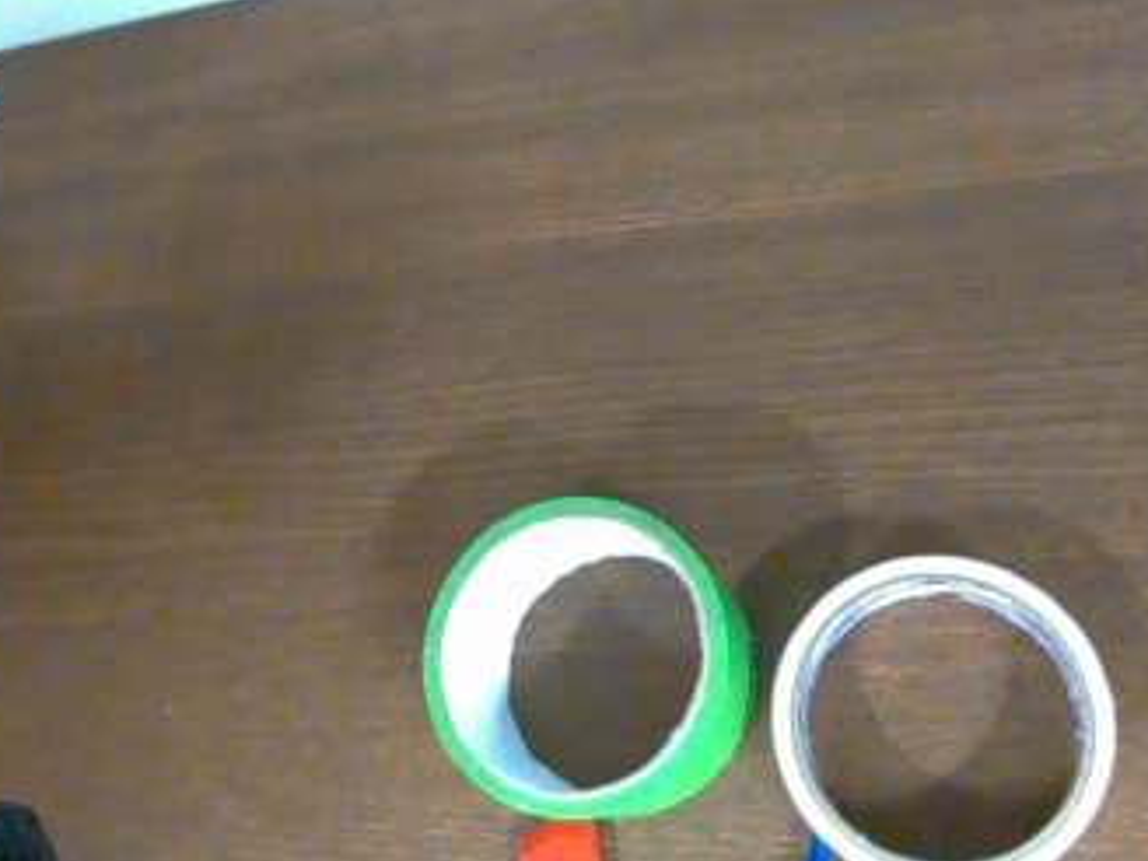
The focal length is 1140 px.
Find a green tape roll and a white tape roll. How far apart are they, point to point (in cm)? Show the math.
Green tape roll: pixel (554, 537), depth ≈ 35.0 cm
White tape roll: pixel (925, 575), depth ≈ 32.8 cm
Gap in the image plane ≈ 10.9 cm
Depth gap = 35.0 − 32.8 = 2.2 cm
Total distance = √(gap in the image plane² + depth gap²) = √(10.9² + 2.2²) = 11.1 cm
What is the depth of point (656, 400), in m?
0.395
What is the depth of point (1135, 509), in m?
0.338
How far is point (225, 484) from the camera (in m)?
0.437
